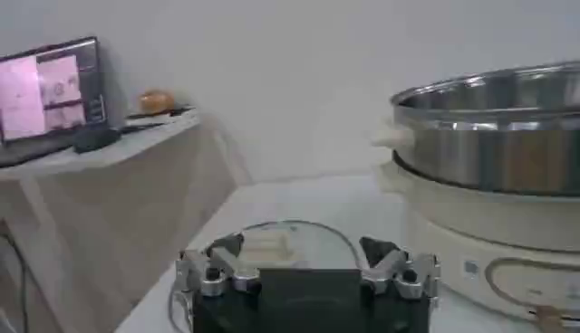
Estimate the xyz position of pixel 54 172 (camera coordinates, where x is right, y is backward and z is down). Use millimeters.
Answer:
(-399, -507, 9)

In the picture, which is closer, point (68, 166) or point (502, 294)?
point (502, 294)

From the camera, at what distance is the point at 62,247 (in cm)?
108.6

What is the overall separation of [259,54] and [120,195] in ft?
2.09

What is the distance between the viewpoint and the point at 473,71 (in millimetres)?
633

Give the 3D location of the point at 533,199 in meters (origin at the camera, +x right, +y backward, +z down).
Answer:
(0.199, -0.240, 0.026)

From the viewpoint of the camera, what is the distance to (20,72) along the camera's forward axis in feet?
2.72

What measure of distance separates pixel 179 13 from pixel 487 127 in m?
0.73

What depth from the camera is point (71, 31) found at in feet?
2.61

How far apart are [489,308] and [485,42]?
53.4 centimetres

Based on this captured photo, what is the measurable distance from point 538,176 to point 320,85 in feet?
1.77

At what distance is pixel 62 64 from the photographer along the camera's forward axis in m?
0.80

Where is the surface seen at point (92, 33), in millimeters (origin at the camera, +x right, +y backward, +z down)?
(-518, -787, -354)

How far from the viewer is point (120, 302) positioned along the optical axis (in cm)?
114.7

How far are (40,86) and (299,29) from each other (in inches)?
28.68

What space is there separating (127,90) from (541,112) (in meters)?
0.89

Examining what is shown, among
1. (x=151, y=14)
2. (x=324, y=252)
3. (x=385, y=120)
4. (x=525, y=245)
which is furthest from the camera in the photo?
(x=151, y=14)

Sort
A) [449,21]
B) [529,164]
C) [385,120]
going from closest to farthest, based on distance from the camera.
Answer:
[529,164]
[385,120]
[449,21]

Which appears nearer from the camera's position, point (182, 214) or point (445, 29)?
point (445, 29)

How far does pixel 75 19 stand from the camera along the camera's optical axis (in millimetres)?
782

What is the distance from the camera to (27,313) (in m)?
1.05

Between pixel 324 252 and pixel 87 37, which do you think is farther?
pixel 87 37

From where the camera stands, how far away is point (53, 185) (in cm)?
98.2
